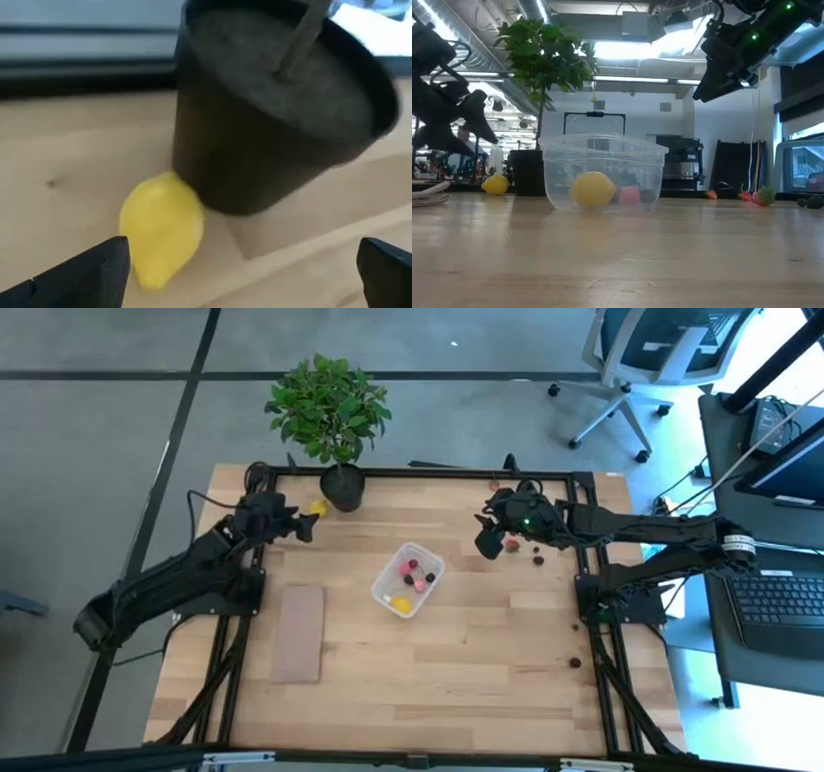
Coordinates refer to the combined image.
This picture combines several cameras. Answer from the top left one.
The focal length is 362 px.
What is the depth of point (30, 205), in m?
0.205
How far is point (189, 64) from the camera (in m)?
0.167
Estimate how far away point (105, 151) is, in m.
0.242
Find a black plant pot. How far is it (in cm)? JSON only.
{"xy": [279, 101], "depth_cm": 18.7}
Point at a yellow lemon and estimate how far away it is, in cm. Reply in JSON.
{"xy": [160, 227], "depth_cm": 18.9}
